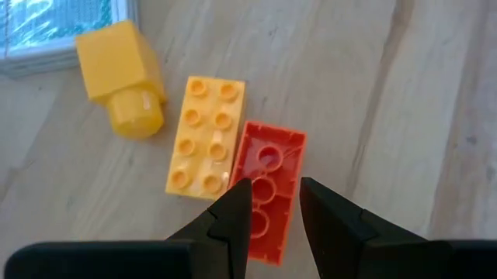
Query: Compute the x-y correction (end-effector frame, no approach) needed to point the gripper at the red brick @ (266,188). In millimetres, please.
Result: left: 3; down: 2
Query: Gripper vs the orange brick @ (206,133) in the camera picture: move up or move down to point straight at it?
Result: up
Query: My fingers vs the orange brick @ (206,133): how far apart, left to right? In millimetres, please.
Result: left: 33
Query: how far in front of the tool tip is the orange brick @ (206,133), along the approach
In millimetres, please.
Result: 28
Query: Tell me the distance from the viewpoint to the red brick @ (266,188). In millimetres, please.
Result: 111
